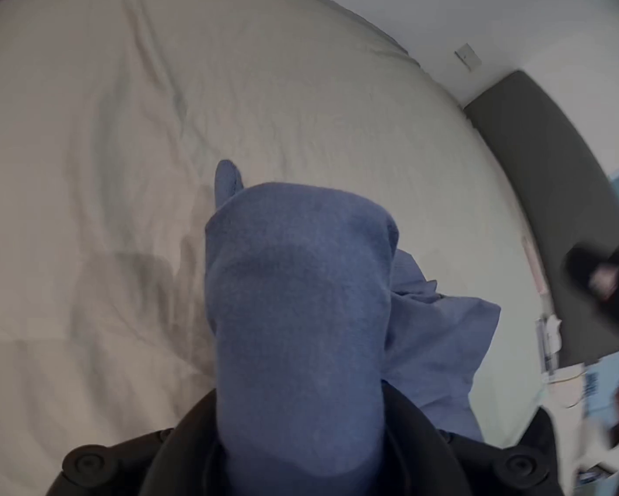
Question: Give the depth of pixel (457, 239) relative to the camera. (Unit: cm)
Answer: 28.7

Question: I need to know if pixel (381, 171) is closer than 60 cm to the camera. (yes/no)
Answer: yes

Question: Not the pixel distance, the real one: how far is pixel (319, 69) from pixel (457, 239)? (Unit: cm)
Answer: 28.5

